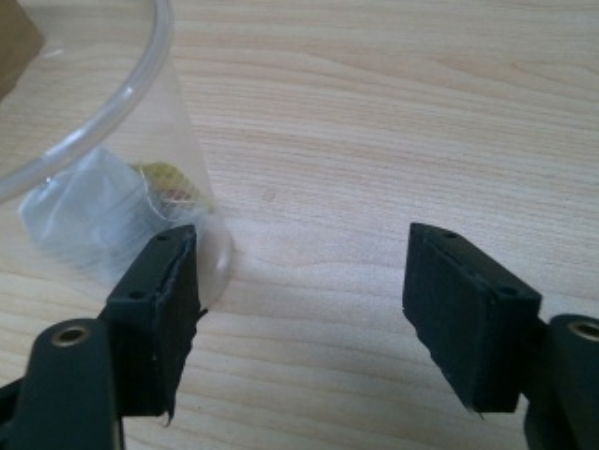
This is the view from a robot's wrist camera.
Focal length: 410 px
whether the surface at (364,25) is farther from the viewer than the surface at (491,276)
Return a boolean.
true

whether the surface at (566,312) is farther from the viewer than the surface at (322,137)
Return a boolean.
false

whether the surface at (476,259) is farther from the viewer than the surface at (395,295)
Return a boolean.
false

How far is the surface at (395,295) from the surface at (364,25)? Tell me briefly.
Looks like 14.3 centimeters.

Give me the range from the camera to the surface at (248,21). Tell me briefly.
Maybe 22.1 centimeters.

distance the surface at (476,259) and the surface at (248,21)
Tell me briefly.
approx 19.3 centimeters

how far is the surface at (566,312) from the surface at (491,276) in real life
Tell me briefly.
roughly 7.7 centimeters

